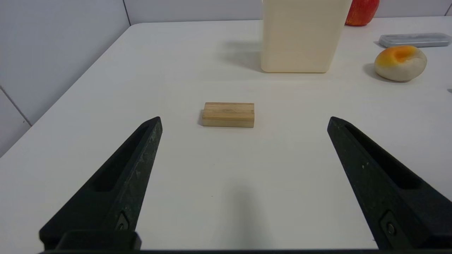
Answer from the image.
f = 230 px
If the wrist rolled 180 degrees so the camera is upside down, would the block seen at (223, 114) show up to the right or left of the red apple? Answer: Right
To bring the red apple toward the block seen at (223, 114), should the gripper drag it rightward in the image? Answer: No
Does a band rising from the image's bottom edge touch the red apple before it touches the block seen at (223, 114)? Answer: No
In a re-render with exponential distance fog, which would show weaker contrast, the red apple or the block seen at (223, 114)? Answer: The red apple
